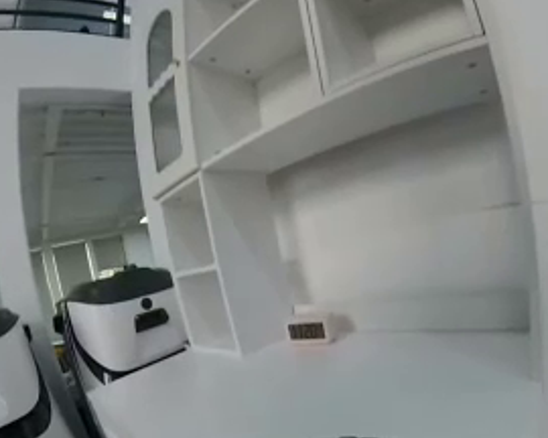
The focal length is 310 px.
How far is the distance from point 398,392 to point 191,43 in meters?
1.017

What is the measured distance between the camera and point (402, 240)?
2.345ft

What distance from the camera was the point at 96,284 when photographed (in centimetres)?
132.0

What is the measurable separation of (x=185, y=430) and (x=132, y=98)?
227.6 cm

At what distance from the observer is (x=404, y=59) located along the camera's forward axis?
1.443 ft

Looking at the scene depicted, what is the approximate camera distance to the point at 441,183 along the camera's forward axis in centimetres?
63.8

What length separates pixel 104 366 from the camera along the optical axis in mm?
1193

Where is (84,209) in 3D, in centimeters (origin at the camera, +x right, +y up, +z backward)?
(-317.4, 25.7, -510.0)

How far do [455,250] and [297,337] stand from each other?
1.511 ft

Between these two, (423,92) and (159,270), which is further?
(159,270)

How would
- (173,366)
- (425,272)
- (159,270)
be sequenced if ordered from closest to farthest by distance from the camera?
(425,272), (173,366), (159,270)

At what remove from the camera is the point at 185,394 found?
2.019ft

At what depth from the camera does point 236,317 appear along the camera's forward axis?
31.48 inches

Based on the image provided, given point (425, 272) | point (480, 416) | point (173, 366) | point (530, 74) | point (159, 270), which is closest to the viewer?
point (480, 416)

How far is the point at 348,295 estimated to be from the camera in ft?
2.800

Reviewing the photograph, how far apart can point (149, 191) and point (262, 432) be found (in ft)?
6.180

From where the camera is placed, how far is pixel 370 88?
0.504 meters

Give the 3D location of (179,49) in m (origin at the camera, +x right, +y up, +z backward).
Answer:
(-0.282, 0.484, -0.880)

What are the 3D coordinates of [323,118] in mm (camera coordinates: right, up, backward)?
(93, 205, -623)

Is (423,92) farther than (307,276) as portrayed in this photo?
No

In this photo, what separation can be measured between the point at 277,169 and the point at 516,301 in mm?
750

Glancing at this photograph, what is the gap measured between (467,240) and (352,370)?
388 millimetres

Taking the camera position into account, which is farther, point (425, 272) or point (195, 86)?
point (195, 86)
